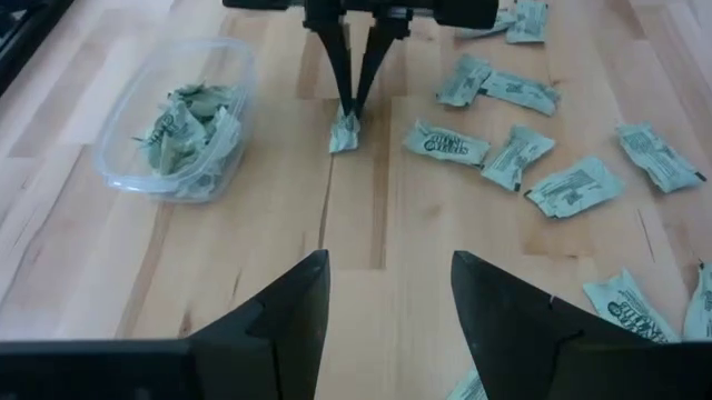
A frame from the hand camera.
Aligning with the sachet at pixel (345, 131). Lateral correction? Vertical correction, in m? Left by 0.022 m, up by 0.011 m
What is the remaining forward travel for the fingers to reach the sachet at pixel (345, 131), in m? 0.194 m
